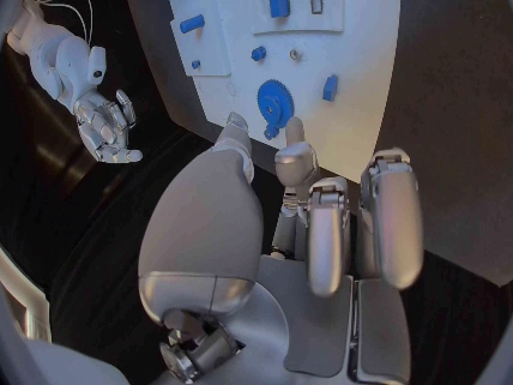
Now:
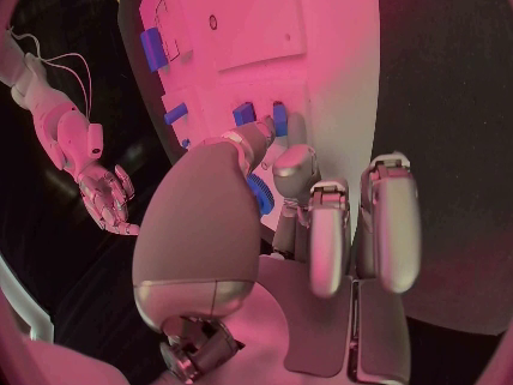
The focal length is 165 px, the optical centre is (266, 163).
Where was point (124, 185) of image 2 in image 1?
[125, 111]
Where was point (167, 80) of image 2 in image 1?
[180, 0]
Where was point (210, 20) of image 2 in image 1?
out of view
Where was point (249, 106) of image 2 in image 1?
out of view
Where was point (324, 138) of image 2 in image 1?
[356, 18]
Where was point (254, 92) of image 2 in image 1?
out of view
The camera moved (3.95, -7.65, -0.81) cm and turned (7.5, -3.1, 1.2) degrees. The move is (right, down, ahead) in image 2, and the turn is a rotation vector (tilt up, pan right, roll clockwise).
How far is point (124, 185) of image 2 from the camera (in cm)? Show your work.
In image 1: (125, 111)
Lens distortion: too large to triangulate
Estimated depth ≈ 25.7 cm
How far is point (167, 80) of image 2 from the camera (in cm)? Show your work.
In image 1: (180, 0)
Lens distortion: too large to triangulate
Estimated depth ≈ 27.5 cm
